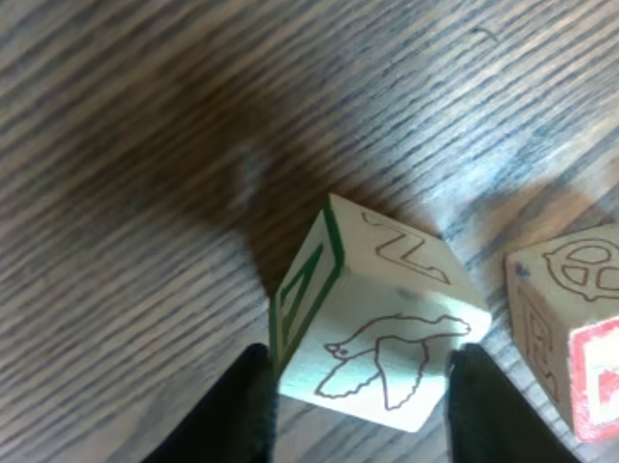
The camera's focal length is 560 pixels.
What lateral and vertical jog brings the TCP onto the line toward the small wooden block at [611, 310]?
You point straight at the small wooden block at [611, 310] after moving 4.9 centimeters right and 0.4 centimeters up.
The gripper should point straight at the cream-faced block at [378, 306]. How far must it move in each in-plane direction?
Lining up the fingers on the cream-faced block at [378, 306] means moving them 0.5 centimeters right and 1.2 centimeters up.
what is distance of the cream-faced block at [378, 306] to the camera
The distance between the lens and the cream-faced block at [378, 306] is 9.3 centimeters.
